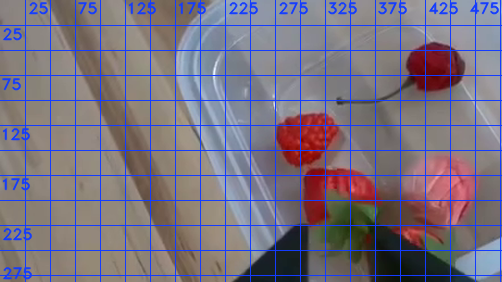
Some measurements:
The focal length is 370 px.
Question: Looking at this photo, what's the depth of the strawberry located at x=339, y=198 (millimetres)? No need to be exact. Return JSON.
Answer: {"answer_mm": 128}

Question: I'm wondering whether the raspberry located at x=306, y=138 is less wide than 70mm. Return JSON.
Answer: {"answer": true}

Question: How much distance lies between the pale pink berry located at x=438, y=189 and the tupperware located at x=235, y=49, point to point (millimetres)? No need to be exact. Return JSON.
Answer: {"answer_mm": 98}

